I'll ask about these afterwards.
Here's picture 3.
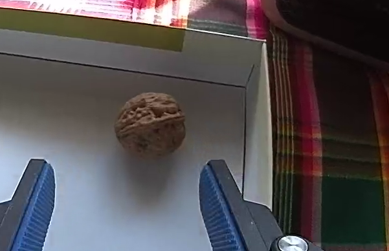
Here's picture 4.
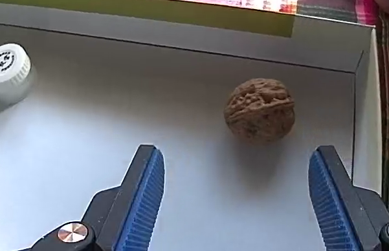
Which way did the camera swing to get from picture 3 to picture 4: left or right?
left
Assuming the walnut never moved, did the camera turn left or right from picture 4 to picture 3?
right
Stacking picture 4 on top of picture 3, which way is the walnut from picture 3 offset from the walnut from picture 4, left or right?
left
